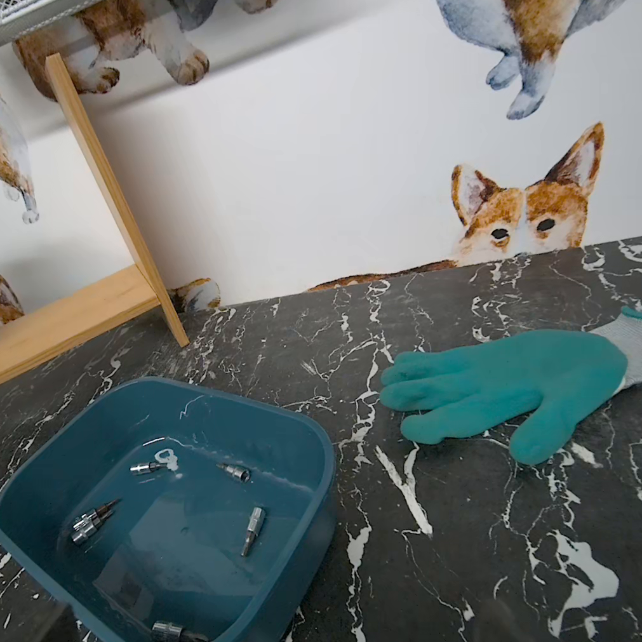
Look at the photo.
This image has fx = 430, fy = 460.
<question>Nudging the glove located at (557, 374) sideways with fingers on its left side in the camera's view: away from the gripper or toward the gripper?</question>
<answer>Away from the gripper</answer>
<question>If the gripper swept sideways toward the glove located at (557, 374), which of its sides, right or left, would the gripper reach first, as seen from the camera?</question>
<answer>Left</answer>
